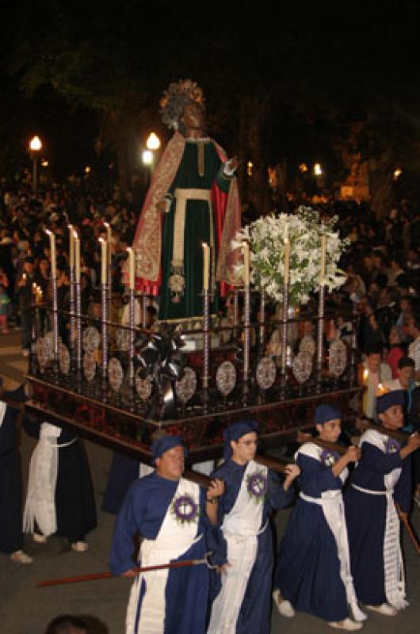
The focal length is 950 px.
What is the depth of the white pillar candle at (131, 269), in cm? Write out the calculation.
Edge pixels: (131, 247), (131, 291)
Actual size ≈ 33.4 cm
Size in the image = 291 - 247 = 44 px
Depth = focal length * actual size / size in the image = 950 * 33.4 / 44 = 721.1 cm
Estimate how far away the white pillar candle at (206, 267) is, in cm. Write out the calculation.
Edge pixels: (205, 242), (206, 292)
Actual size ≈ 37.2 cm
Size in the image = sqrt((206 - 205)^2 + (292 - 242)^2) = 50 px
Depth = focal length * actual size / size in the image = 950 * 37.2 / 50 = 706.8 cm
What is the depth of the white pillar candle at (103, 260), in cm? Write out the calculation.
Edge pixels: (102, 237), (104, 284)
Actual size ≈ 38.0 cm
Size in the image = sqrt((104 - 102)^2 + (284 - 237)^2) = 47 px
Depth = focal length * actual size / size in the image = 950 * 38.0 / 47 = 768.1 cm
